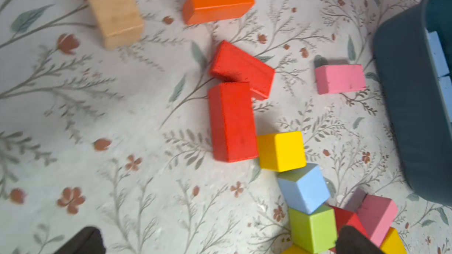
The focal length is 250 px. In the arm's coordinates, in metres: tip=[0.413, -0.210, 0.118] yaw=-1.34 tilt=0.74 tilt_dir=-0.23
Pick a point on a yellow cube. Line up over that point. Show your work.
Yellow cube: pixel (280, 151)
Where the gripper would land: (173, 193)
Gap right in the image ≈ 0.085 m
Gap up in the image ≈ 0.028 m
Image right, in the arm's axes = (cos(yaw), sin(yaw)) = (cos(-1.34), sin(-1.34)) = (0.229, -0.973)
Image up, in the arm's axes = (-sin(yaw), cos(yaw)) = (0.973, 0.229)
Move = gap right × image right + gap up × image up = 0.085 × (0.229, -0.973) + 0.028 × (0.973, 0.229) = (0.047, -0.076) m
Goal = tip + move = (0.413, -0.210) + (0.047, -0.076) = (0.460, -0.286) m
Distance to move = √(0.047² + (-0.076)²) = 0.089 m
Lined up before the move (within 0.02 m)? 0.089 ≥ 0.02, so no
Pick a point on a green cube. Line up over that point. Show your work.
Green cube: pixel (313, 229)
Where the gripper would land: (173, 193)
Gap right in the image ≈ 0.116 m
Gap up in the image ≈ -0.032 m
Image right, in the arm's axes = (cos(yaw), sin(yaw)) = (cos(-1.34), sin(-1.34)) = (0.229, -0.973)
Image up, in the arm's axes = (-sin(yaw), cos(yaw)) = (0.973, 0.229)
Move = gap right × image right + gap up × image up = 0.116 × (0.229, -0.973) + (-0.032) × (0.973, 0.229) = (-0.005, -0.120) m
Goal = tip + move = (0.413, -0.210) + (-0.005, -0.120) = (0.408, -0.330) m
Distance to move = √((-0.005)² + (-0.120)²) = 0.120 m
Lined up before the move (within 0.02 m)? 0.120 ≥ 0.02, so no
